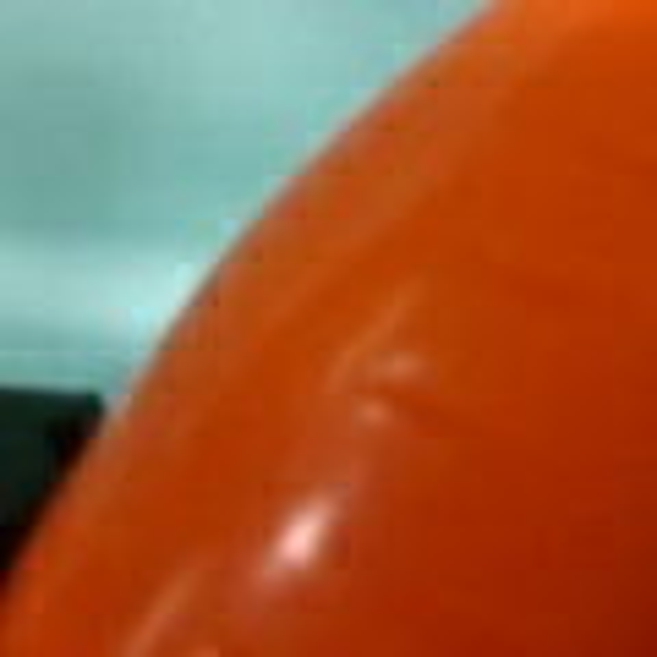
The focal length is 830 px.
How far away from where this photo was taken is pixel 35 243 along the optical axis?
10.6 cm

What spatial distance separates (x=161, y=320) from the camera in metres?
0.109

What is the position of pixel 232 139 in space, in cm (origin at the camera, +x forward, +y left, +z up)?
(10.4, 1.5, 2.7)

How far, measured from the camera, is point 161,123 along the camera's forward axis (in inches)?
4.08

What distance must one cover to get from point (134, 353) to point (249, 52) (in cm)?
4.1

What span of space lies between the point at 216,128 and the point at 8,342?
0.124ft

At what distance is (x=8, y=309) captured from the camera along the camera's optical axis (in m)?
0.106

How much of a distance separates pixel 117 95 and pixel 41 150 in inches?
0.46

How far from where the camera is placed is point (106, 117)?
0.339 ft

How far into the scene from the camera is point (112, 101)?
103 millimetres

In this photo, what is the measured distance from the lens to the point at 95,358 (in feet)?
0.358

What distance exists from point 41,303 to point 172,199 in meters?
0.021

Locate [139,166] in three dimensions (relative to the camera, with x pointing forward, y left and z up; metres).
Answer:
(0.105, 0.027, 0.024)

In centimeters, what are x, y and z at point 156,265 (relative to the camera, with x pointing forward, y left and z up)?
(10.8, 2.6, 1.2)

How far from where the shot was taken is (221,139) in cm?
10.4

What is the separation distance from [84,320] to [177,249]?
1.5cm

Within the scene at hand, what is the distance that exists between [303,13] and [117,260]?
38 mm

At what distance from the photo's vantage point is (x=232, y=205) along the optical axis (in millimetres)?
106
